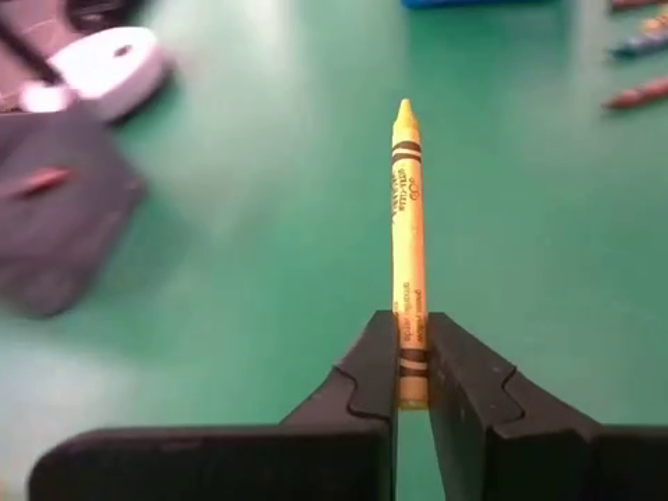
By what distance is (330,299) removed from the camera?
23.5 cm

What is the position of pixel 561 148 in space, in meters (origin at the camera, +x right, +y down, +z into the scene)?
(0.128, -0.058, 0.243)

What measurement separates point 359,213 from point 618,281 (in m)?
0.138

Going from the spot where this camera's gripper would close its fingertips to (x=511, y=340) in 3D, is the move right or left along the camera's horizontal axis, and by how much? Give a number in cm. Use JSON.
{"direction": "right", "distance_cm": 5.9}

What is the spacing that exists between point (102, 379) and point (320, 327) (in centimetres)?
12.5

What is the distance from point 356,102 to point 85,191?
187 millimetres

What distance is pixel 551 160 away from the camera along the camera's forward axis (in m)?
0.241

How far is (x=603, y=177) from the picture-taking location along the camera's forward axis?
0.736ft

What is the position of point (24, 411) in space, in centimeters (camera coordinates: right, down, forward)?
(-16.7, 8.7, 25.6)

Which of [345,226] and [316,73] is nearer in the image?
[345,226]

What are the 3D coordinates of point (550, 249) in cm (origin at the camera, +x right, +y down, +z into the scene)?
(10.5, 0.0, 21.1)

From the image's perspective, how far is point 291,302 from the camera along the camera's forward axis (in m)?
0.242

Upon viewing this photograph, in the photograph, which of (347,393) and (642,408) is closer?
(347,393)

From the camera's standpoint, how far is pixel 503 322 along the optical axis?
0.198 metres

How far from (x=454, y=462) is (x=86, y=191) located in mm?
292

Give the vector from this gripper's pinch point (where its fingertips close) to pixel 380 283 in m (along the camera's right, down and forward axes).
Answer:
(0.005, -0.003, 0.123)

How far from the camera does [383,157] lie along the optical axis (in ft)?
0.927

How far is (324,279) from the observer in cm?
24.4

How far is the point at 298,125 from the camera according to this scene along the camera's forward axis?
0.329 m

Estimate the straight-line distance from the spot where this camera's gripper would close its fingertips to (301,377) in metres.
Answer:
0.119

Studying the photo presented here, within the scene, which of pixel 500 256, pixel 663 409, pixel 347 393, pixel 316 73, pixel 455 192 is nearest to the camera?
pixel 347 393

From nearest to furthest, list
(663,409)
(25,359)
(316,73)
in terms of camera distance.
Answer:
(663,409), (25,359), (316,73)

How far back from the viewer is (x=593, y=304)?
0.189m

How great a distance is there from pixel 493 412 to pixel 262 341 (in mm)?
185

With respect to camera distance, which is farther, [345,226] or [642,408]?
[345,226]

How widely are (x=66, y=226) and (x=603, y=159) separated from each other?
0.312 m

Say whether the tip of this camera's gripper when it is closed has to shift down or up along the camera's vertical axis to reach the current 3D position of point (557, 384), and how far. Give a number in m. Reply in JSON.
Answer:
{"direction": "down", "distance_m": 0.035}
